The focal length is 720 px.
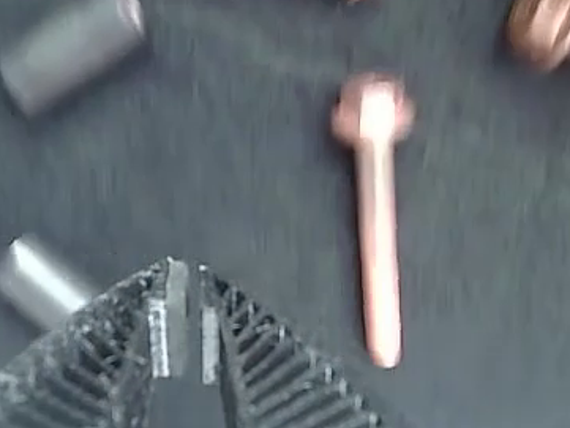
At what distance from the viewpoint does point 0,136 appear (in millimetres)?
185

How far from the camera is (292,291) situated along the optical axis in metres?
0.210

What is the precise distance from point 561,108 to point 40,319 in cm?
14.7

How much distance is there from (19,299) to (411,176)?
0.110m

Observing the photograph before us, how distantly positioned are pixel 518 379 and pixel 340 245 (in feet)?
0.225

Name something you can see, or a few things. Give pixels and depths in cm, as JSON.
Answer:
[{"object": "copper bolt", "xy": [376, 214], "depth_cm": 19.3}, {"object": "dark sleeve", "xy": [37, 278], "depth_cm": 18.4}]

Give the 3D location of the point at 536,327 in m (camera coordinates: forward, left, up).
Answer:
(0.217, -0.071, -0.032)

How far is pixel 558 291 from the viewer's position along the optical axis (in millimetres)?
213

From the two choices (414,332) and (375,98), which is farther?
(414,332)

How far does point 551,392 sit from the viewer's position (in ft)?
0.740

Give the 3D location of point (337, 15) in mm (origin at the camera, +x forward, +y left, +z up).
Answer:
(178, -13, 49)

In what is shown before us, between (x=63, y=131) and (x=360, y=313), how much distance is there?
9.9cm

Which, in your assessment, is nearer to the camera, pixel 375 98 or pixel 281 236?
pixel 375 98

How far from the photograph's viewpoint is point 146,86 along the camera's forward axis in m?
0.182

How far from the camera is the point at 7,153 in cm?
18.8

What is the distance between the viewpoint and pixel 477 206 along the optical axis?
20.2cm

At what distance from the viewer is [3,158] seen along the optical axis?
0.617ft
